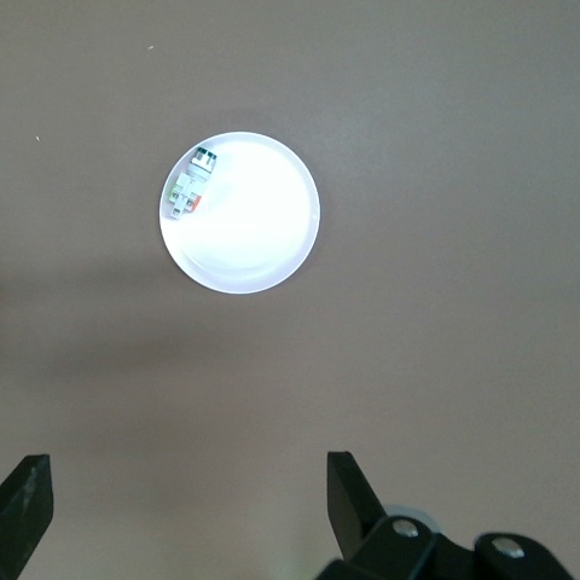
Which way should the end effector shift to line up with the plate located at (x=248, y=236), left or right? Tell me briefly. The plate located at (x=248, y=236)? right.
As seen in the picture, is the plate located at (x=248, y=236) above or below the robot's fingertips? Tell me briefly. In the picture, the plate located at (x=248, y=236) is above the robot's fingertips.
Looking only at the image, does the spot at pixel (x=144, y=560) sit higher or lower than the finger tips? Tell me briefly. The spot at pixel (x=144, y=560) is lower in the image.
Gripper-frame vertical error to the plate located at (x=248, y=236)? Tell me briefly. It's 3.1 inches up.
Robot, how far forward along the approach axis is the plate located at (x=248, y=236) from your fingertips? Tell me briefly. 16.0 inches forward.
